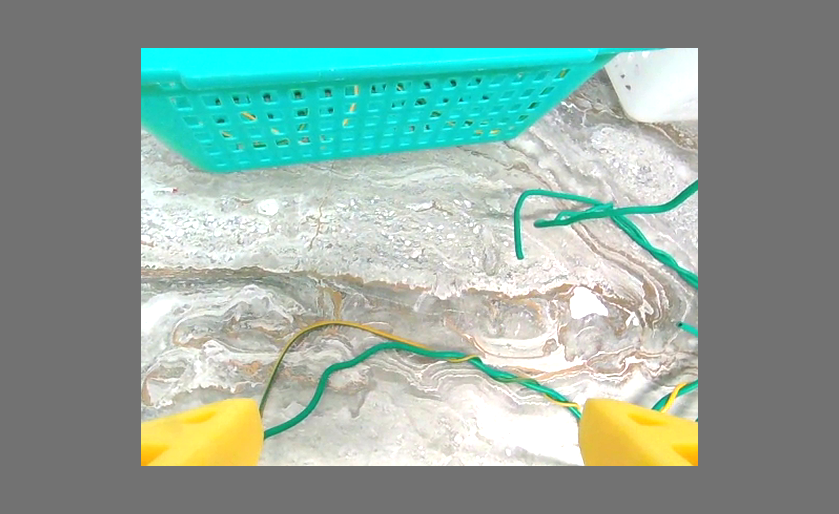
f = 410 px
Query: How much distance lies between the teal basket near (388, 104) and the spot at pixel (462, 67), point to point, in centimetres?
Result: around 4.8 cm
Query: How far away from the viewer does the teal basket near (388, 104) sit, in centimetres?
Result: around 17.9 cm
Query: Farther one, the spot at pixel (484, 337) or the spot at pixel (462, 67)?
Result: the spot at pixel (484, 337)
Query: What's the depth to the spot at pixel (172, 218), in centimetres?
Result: around 20.8 cm
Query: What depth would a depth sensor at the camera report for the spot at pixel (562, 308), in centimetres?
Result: around 22.1 cm
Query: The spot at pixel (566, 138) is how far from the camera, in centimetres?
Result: around 27.0 cm
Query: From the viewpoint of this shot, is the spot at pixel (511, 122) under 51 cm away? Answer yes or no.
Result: yes
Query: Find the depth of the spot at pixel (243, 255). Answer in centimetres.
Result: around 20.6 cm
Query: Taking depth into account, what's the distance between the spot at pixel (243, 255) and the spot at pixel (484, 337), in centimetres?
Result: around 12.8 cm
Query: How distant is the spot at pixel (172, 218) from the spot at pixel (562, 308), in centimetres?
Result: around 20.9 cm
